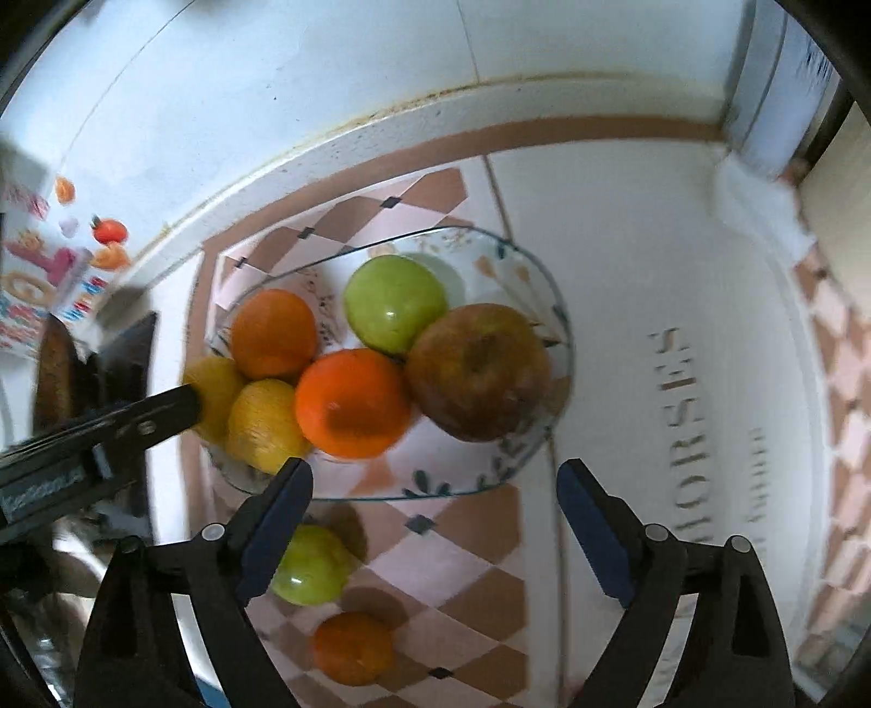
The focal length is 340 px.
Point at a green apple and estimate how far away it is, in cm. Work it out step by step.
Pixel: (394, 298)
Edge pixels: (357, 336), (424, 267)
Apparent size = √((424 − 357)² + (336 − 267)²) = 96 px
Real size ≈ 5.0 cm
Distance from the camera = focal length × real size ÷ apparent size = 340 × 5.0 ÷ 96 = 17.7 cm
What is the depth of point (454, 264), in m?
0.203
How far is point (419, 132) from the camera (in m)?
0.240
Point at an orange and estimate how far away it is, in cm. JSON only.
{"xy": [352, 396], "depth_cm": 15.4}
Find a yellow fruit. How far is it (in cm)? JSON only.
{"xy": [264, 433], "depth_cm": 16.6}
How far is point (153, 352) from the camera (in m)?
0.311
